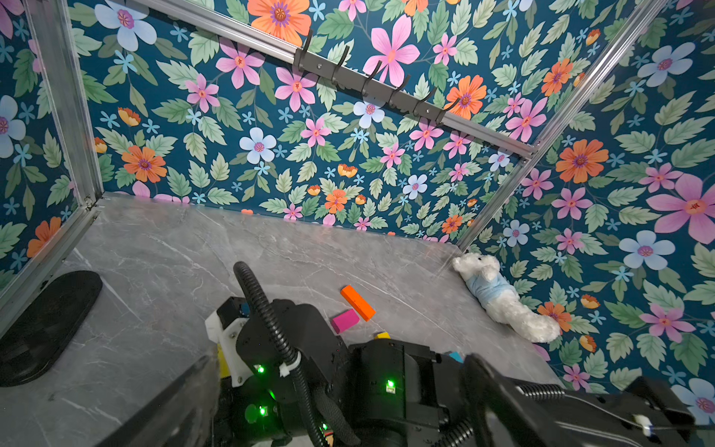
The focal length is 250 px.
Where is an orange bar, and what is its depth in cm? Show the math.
Pixel: (351, 295)
Opposite edges: (344, 287), (371, 317)
Apparent size = sqrt((371 - 344)^2 + (317 - 287)^2) = 40 px
True size: about 9.0 cm
Depth = focal length * true size / apparent size = 250 * 9.0 / 40 = 56.2 cm
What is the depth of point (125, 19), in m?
0.437
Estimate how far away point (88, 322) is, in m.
0.384
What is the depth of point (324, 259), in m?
0.676
